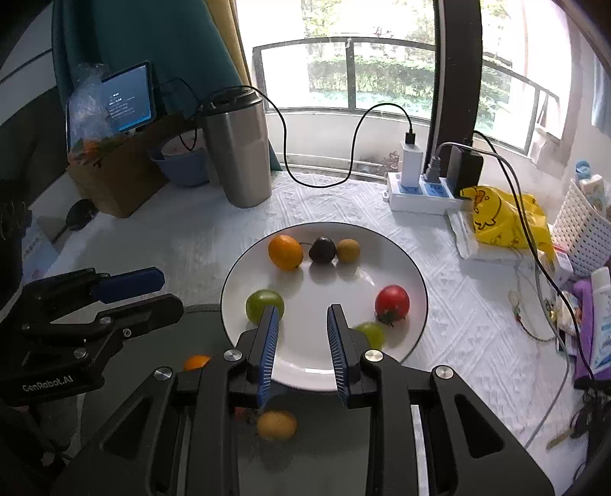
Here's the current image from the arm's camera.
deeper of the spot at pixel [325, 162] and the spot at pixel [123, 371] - the spot at pixel [325, 162]
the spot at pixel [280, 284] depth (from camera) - 9.1 inches
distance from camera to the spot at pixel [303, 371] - 6.4 inches
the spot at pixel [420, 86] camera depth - 49.8 inches
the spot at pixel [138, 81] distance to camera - 13.0 inches
